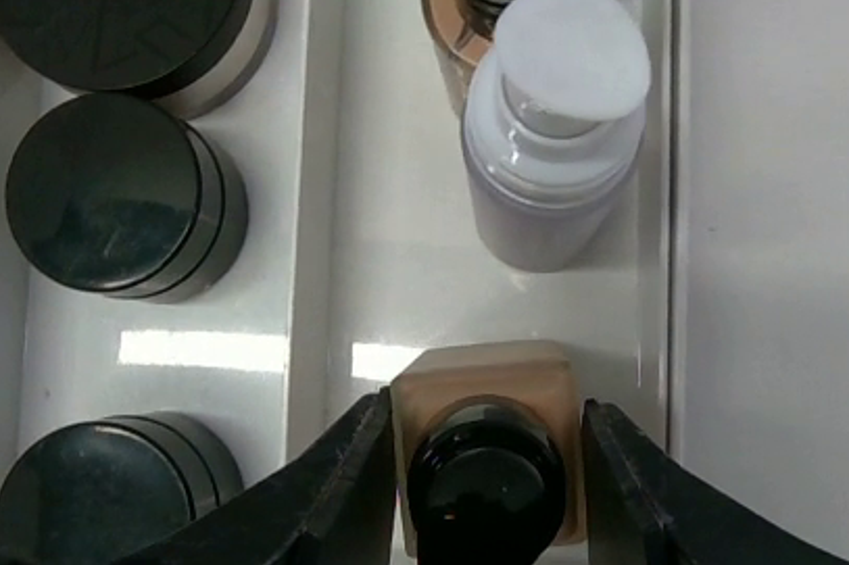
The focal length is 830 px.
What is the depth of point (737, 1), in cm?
21.4
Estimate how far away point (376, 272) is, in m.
0.209
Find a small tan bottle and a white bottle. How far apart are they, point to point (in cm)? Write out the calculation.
Small tan bottle: pixel (489, 468), depth ≈ 11.4 cm
White bottle: pixel (553, 113), depth ≈ 10.3 cm
Gap in the image plane ≈ 4.7 cm
Depth gap = 11.4 − 10.3 = 1.1 cm
Total distance = √(gap in the image plane² + depth gap²) = √(4.7² + 1.1²) = 4.8 cm
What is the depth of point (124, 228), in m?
0.181
